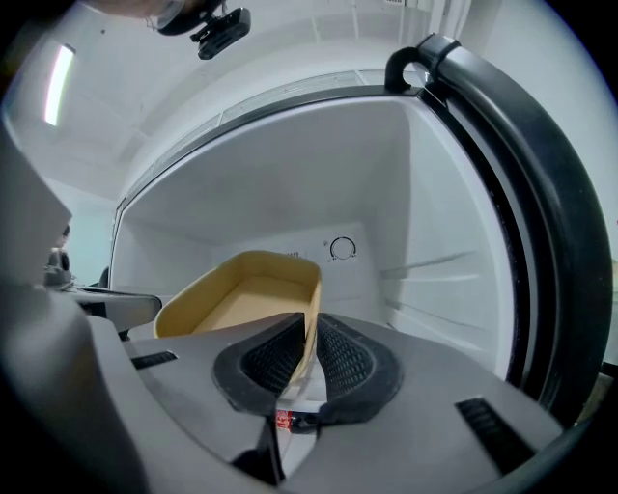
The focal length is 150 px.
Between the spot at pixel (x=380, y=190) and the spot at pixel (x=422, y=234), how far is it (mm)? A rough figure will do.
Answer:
82
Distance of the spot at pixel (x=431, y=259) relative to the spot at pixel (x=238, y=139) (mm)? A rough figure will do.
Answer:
170
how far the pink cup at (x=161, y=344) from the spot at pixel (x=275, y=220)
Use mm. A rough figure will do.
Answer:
Not visible.
